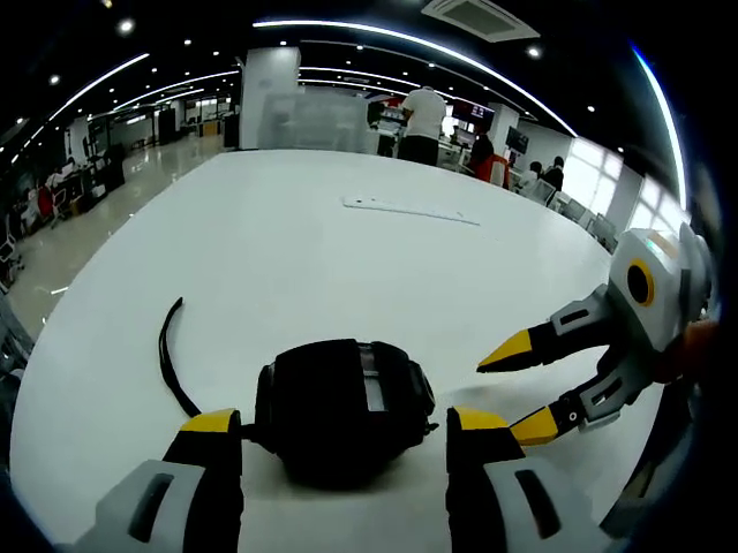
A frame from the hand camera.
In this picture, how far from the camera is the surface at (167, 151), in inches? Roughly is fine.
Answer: Approx. 129 in
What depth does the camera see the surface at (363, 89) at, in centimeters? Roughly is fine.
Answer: Approx. 439 cm
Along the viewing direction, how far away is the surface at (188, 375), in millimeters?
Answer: Approx. 154 mm
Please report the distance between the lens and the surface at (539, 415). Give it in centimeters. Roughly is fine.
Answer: Approx. 11 cm
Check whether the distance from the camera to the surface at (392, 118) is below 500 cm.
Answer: Yes
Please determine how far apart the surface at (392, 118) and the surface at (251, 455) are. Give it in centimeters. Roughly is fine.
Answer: Approx. 468 cm
